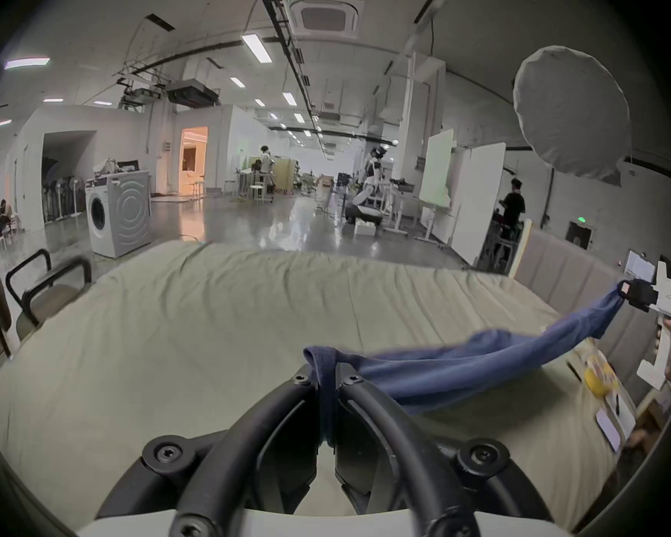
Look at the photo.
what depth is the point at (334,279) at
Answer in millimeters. The distance between the lens and the point at (334,279) is 732 millimeters.
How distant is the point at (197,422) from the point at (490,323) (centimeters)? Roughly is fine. Measured in 3D, the distance from the point at (490,323) to the point at (197,422) is 80 centimeters.
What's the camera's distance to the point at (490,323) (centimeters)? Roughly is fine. The estimated depth of the point at (490,323) from the camera is 59 centimeters.
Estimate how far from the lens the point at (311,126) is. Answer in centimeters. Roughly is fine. The depth of the point at (311,126) is 633 centimeters.
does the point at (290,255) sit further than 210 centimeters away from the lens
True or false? False.
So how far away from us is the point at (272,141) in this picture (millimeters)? From the viewpoint of this photo, the point at (272,141) is 6206 millimeters away.
